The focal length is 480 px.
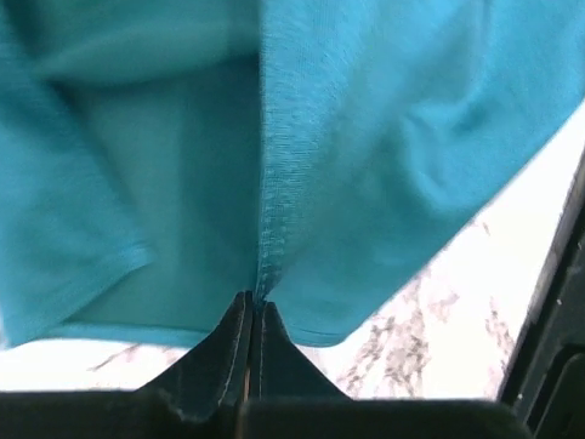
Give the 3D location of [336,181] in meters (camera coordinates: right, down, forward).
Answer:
(0.017, -0.014, 0.185)

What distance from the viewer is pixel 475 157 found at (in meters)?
0.192

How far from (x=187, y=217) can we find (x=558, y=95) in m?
0.154

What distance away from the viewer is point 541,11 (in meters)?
0.181

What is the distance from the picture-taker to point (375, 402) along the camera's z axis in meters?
0.033

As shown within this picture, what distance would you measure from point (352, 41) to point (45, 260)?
0.140 metres

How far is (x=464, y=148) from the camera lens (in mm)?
191

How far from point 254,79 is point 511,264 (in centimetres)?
14.8

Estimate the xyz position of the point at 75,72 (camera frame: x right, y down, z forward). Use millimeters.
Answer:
(-73, -50, 161)

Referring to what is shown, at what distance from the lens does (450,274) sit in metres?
0.226

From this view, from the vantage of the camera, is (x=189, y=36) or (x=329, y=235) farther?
(x=329, y=235)

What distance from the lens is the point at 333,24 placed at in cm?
16.0

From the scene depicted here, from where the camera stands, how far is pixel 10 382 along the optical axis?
21.1 cm

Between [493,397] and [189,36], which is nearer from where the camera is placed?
[189,36]

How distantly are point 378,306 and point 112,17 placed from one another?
15.8 centimetres

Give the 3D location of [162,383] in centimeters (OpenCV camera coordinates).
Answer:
(-2.2, 2.8, 7.9)

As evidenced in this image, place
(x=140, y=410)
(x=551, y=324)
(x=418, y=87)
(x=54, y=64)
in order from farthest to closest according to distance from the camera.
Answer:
(x=551, y=324) > (x=418, y=87) > (x=54, y=64) > (x=140, y=410)

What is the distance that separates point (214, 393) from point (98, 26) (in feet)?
0.466

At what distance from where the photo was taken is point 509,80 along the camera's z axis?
18.7 cm

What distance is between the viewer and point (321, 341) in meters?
0.220

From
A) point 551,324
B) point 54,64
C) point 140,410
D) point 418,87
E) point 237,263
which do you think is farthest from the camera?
point 551,324

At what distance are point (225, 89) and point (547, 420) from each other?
0.244 meters

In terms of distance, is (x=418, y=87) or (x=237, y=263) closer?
(x=418, y=87)
